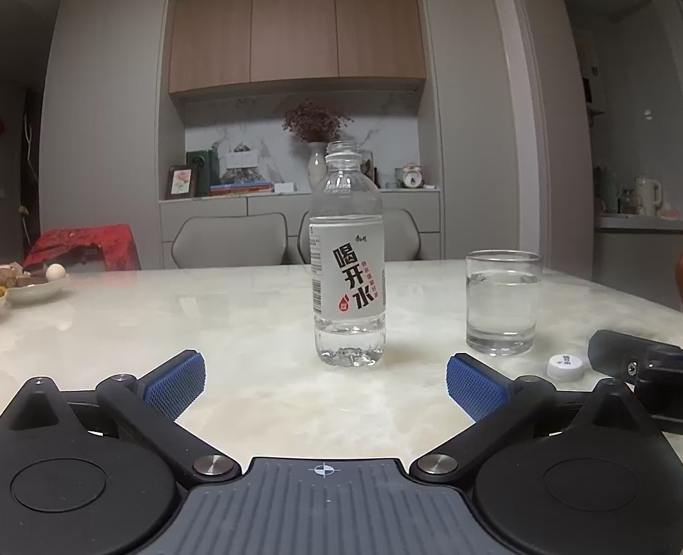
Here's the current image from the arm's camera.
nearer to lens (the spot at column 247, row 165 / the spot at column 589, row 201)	the spot at column 589, row 201
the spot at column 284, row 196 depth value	1.57 m
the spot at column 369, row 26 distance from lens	1.54 m
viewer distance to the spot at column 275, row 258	1.38 m
